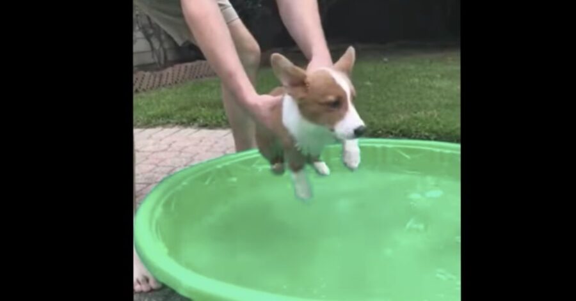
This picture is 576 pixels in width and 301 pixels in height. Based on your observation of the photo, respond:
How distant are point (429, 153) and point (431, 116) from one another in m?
0.24

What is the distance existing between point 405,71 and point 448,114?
11.6 inches

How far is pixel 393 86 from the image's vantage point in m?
1.74

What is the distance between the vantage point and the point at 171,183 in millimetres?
1632

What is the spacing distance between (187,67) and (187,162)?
621 mm

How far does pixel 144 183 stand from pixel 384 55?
3.84 feet

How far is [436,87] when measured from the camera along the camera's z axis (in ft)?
6.06

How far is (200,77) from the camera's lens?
1764 millimetres

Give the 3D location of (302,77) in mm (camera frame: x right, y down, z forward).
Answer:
(29, -148, 1230)

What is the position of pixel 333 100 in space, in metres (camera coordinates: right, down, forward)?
(0.09, -0.10, 1.21)

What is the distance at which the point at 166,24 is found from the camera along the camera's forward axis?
1601 mm

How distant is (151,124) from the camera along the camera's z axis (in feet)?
8.05

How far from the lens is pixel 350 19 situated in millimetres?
1422

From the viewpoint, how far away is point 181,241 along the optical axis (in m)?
1.46

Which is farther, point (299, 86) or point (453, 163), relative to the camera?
point (453, 163)

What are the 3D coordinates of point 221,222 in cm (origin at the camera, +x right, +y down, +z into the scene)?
(-17, 19, 159)

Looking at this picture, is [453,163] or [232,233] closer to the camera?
[232,233]

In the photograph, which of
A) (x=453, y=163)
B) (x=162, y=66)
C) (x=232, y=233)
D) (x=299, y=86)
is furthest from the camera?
(x=162, y=66)

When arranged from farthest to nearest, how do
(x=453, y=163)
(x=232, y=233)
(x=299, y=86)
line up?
1. (x=453, y=163)
2. (x=232, y=233)
3. (x=299, y=86)

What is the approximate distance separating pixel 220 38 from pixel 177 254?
49cm

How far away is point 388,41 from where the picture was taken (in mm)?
1509

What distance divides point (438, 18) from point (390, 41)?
125mm

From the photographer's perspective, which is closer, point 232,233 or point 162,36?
point 232,233
